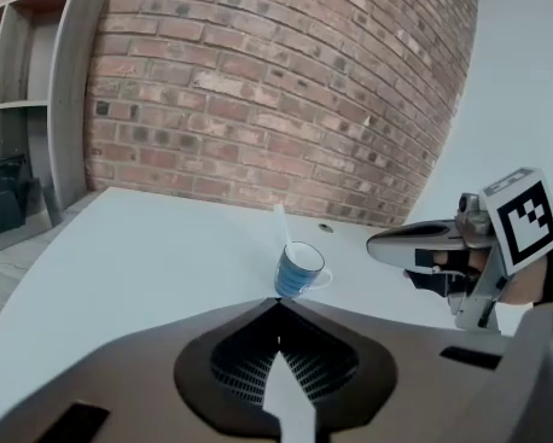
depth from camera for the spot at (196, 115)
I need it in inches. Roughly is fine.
About 16 in from the camera.
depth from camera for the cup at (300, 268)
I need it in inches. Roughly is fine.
About 11 in from the camera.
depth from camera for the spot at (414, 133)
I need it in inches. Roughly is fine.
About 23 in from the camera.
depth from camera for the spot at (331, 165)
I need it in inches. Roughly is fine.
About 23 in from the camera.
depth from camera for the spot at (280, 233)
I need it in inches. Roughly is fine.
About 21 in from the camera.
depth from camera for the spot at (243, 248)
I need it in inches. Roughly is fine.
About 17 in from the camera.
